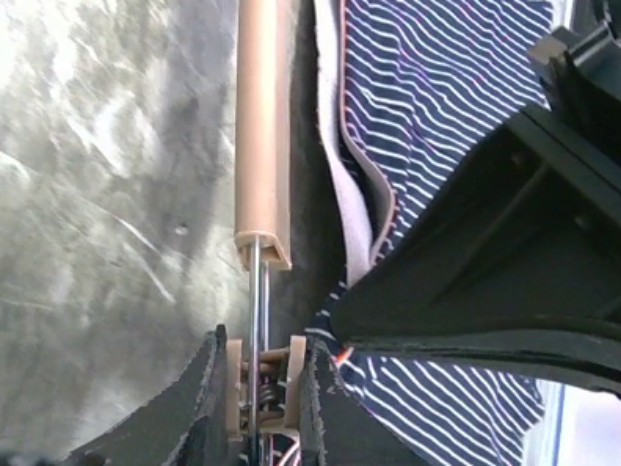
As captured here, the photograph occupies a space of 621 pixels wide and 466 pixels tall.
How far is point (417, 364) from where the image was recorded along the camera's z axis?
280 millimetres

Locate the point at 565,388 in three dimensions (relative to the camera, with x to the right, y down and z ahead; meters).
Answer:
(0.177, 0.108, 0.421)

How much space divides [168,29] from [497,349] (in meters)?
0.138

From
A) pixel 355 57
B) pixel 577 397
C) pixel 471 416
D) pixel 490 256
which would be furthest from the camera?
pixel 577 397

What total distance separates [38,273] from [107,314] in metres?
0.023

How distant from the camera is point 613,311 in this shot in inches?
5.08

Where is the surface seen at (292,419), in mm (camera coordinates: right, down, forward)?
(-4, 41, 133)

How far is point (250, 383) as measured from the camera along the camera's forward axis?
13.3cm

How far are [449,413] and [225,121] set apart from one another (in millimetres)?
183

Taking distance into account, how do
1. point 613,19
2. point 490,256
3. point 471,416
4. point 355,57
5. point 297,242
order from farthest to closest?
point 613,19
point 471,416
point 355,57
point 297,242
point 490,256

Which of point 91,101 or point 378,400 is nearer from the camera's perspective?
point 91,101

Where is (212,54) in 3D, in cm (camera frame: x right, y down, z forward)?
(-3.3, -6.0, 21.0)

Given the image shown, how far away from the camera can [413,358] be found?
0.181 m

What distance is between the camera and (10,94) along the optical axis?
6.17 inches

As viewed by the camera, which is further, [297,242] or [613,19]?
[613,19]

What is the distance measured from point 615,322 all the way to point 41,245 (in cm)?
13.8

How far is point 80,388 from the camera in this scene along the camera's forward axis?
162 millimetres

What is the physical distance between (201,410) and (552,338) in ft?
0.278

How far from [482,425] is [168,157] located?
226 mm

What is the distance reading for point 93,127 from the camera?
0.173 m

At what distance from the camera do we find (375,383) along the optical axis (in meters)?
0.257

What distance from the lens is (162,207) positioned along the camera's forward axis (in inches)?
7.41

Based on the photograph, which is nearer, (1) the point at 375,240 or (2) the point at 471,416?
(1) the point at 375,240
